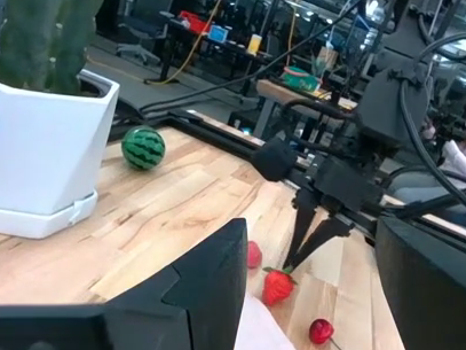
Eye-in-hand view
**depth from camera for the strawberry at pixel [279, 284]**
That's 38.0 centimeters.

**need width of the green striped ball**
My estimate is 5.8 centimeters.

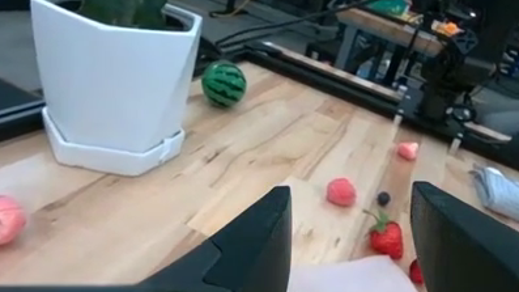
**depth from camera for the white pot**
That's 34.2 centimeters.

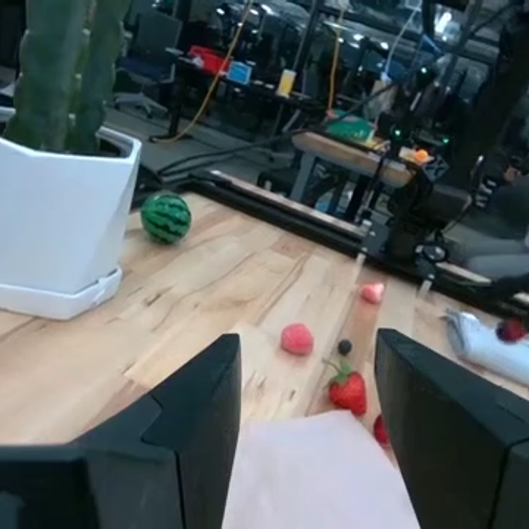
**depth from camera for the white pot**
That's 34.0 centimeters.

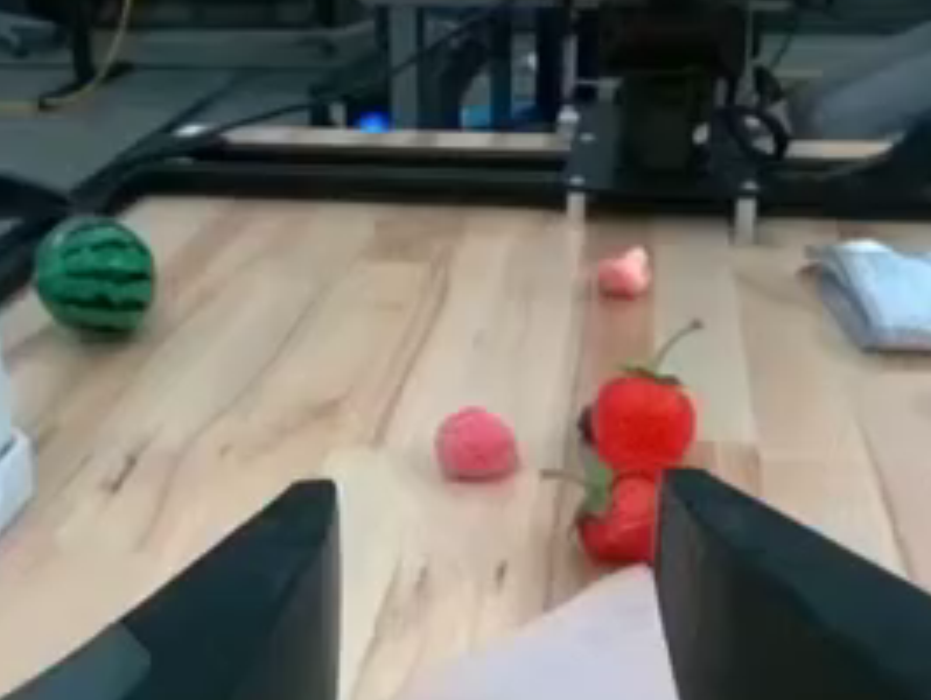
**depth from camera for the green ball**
That's 57.2 centimeters.

